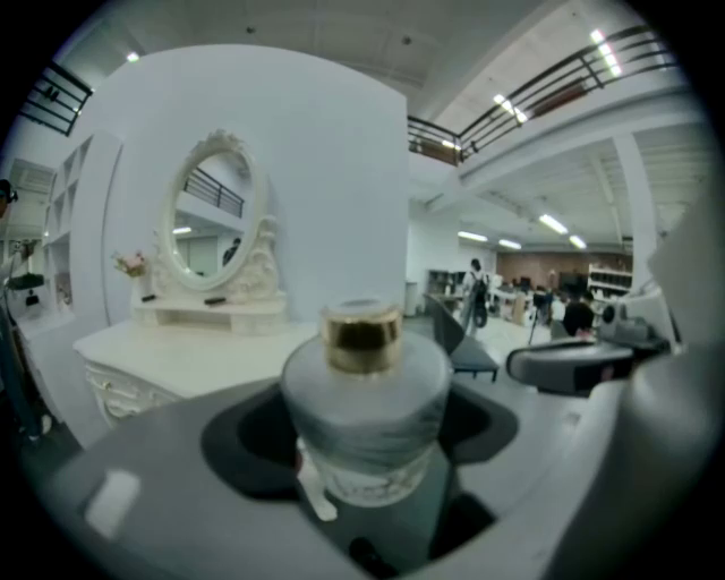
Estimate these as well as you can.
Q1. Depth of point x=333, y=221 from the viewer (centimeters)? Just the number.
A1. 69.2

Q2. Point x=381, y=228 is how far from the camera (centimeters)? Just the number.
A2. 74.1

Q3. Distance of point x=423, y=164 from the lens (centimeters)? Just the number.
A3. 247.5

Q4. How far is point x=211, y=296 located from point x=381, y=228 (centimeters)? Just the number.
A4. 78.3

